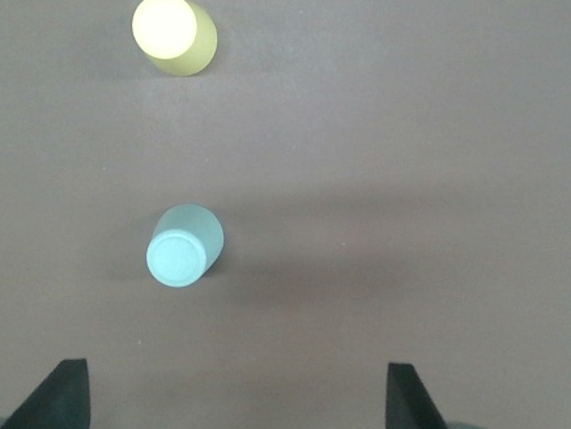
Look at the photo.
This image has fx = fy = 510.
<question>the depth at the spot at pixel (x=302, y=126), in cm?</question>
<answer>53.3</answer>
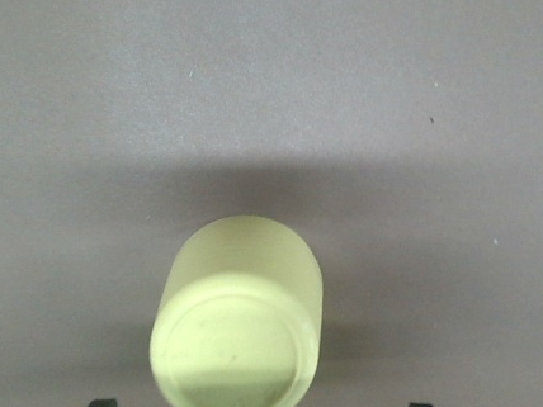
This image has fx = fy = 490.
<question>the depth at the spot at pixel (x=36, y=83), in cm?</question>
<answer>23.4</answer>
